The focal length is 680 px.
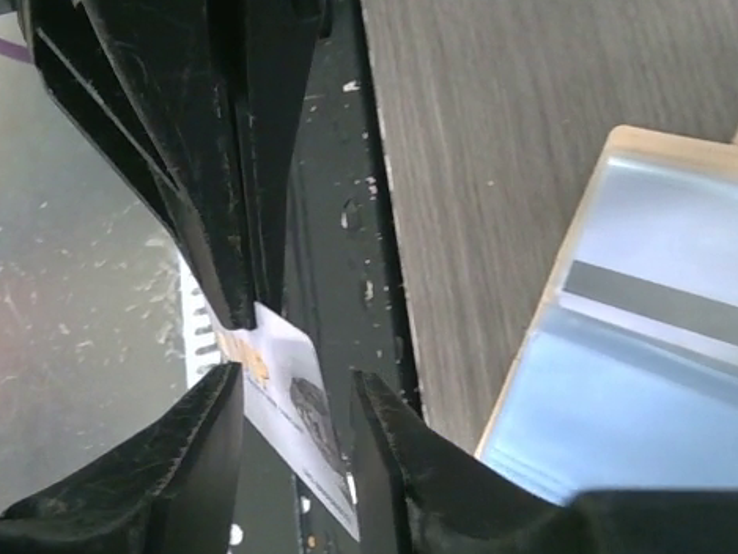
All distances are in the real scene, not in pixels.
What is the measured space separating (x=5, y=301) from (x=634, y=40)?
415 millimetres

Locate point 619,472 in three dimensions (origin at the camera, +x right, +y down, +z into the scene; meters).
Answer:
(0.090, 0.071, 0.253)

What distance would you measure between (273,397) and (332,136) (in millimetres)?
202

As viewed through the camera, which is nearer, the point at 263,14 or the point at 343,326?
the point at 263,14

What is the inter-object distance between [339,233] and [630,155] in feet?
0.436

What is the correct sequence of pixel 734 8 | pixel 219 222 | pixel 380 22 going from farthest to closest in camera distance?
pixel 380 22 > pixel 734 8 > pixel 219 222

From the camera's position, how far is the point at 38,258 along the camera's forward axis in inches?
17.53

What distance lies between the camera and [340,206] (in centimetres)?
33.8

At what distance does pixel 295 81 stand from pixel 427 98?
0.680ft

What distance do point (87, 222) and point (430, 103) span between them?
0.239 metres

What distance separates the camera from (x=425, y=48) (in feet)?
1.082

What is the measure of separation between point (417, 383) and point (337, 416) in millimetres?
43

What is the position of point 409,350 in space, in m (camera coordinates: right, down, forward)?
(0.018, 0.033, 0.309)

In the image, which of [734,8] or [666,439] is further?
[734,8]

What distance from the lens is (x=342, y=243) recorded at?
13.14 inches

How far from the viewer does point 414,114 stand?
327mm

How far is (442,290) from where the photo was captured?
0.305 m

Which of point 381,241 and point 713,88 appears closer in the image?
point 713,88

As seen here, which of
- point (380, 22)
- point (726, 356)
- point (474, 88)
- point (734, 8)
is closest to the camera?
point (726, 356)

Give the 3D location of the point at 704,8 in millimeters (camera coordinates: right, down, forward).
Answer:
(126, -102, 274)

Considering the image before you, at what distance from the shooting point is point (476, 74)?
0.315 meters

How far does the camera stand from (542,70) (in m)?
0.300

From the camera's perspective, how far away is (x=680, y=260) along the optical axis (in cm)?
25.9
